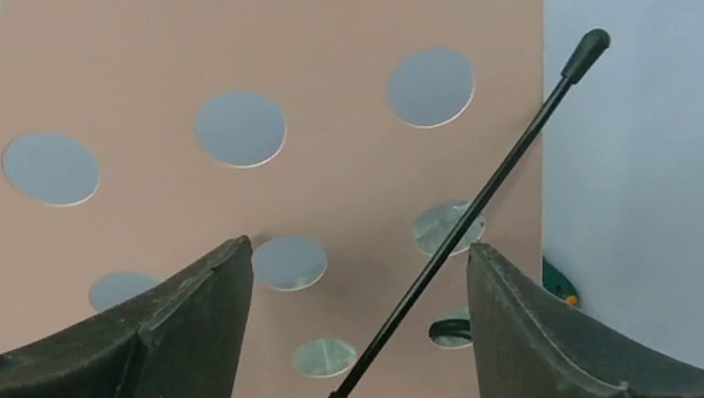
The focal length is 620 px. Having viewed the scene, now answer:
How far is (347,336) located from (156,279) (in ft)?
0.190

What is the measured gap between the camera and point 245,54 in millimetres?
129

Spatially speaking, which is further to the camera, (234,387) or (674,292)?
(674,292)

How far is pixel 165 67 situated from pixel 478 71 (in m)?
0.068

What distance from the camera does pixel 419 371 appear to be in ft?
0.663

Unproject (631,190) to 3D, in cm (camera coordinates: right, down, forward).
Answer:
(24.3, -0.7, 52.3)

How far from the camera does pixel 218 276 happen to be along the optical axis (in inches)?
4.84

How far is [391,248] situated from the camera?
166 mm

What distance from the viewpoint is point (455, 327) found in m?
0.190

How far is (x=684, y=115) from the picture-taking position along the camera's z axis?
41.8cm

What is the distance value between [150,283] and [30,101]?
57 mm

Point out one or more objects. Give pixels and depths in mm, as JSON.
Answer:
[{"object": "desk", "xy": [193, 23], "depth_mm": 124}]

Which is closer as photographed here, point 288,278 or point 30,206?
point 30,206

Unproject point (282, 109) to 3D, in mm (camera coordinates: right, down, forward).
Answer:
(-15, -20, 138)

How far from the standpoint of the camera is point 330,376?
0.644ft

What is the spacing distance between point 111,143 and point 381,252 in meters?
0.073

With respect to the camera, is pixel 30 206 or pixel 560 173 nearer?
pixel 30 206

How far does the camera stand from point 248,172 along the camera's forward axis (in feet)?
0.480
